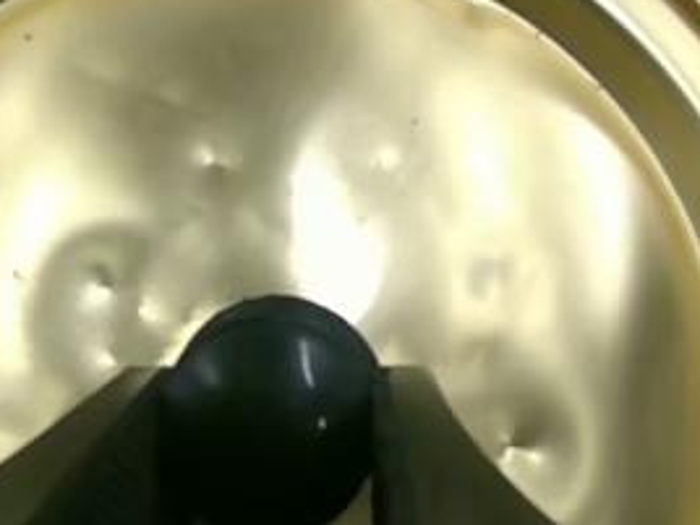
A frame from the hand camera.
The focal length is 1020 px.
Input: Let me know the depth of the spot at pixel x=612, y=461.
Options: 329 millimetres | 150 millimetres
Output: 150 millimetres
Input: Depth to the spot at pixel x=568, y=476, please.
Options: 298 millimetres | 149 millimetres
Output: 149 millimetres
Input: Given the spot at pixel x=528, y=338 and the spot at pixel x=513, y=521, return the one closer to the camera.
Options: the spot at pixel x=513, y=521 | the spot at pixel x=528, y=338
Output: the spot at pixel x=513, y=521
Input: Tell me how far into the scene the spot at pixel x=398, y=74 sits, measured from the camera.
Options: 157 millimetres | 332 millimetres
Output: 157 millimetres
Input: If you measured straight from the spot at pixel x=513, y=521 to the spot at pixel x=398, y=74 with a ruler, what would you get?
Options: 89 millimetres | 151 millimetres | 257 millimetres
Output: 89 millimetres
